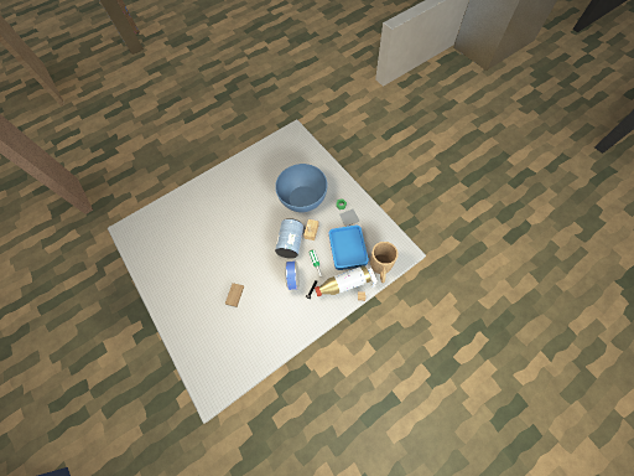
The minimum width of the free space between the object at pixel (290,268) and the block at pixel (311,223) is 10.1 cm.
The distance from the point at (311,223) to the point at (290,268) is 19.2 cm.
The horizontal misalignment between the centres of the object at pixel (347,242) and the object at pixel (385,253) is 11.7 cm.
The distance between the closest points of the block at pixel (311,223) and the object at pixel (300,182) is 2.5 cm.
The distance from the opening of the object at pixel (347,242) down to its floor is 1.7 cm.
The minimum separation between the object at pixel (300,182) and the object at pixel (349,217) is 7.3 cm.
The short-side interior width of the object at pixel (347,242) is 9.5 cm.
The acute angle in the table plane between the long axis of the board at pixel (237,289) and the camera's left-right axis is 76°.
